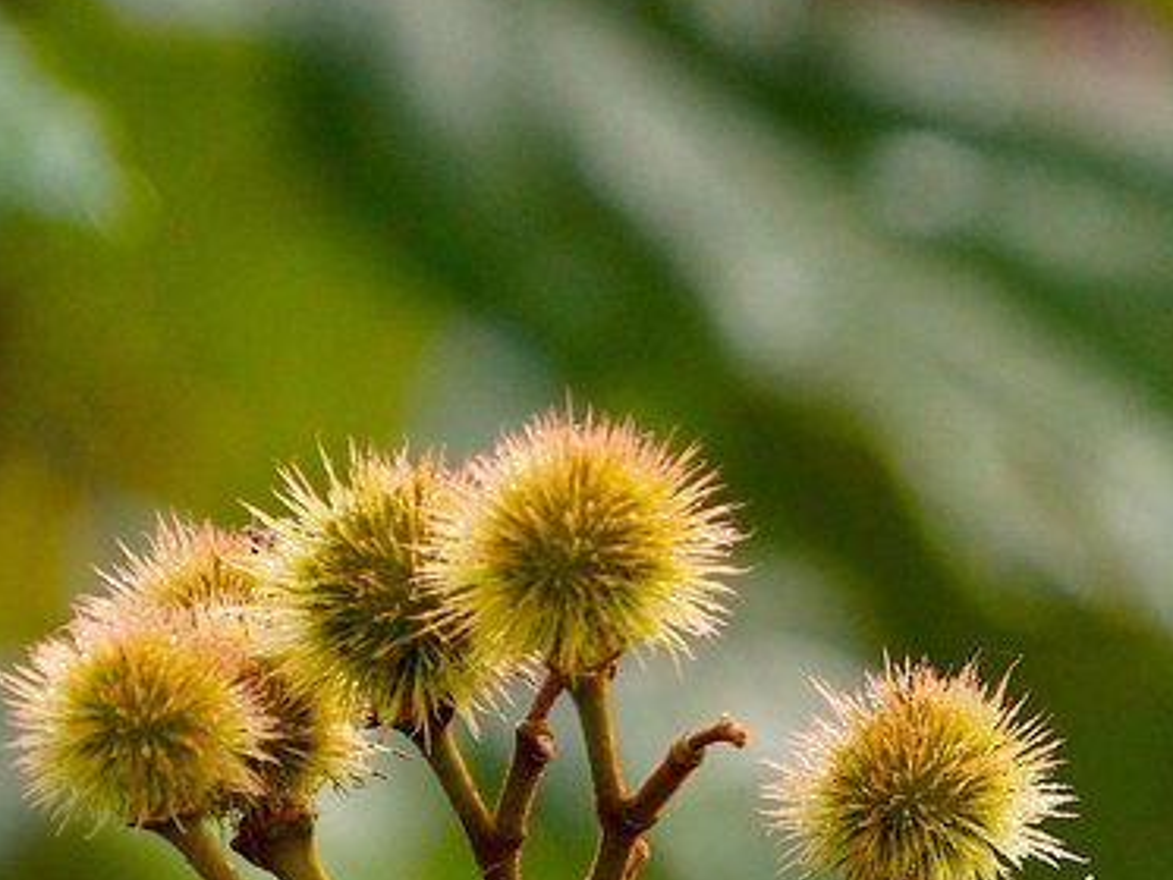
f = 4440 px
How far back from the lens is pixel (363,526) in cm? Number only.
57.8

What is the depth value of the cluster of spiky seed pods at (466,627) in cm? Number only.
57.1

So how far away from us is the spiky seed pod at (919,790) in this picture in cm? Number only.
57.1

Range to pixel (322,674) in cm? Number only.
57.6

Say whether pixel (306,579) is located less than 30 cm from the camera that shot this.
Nope.

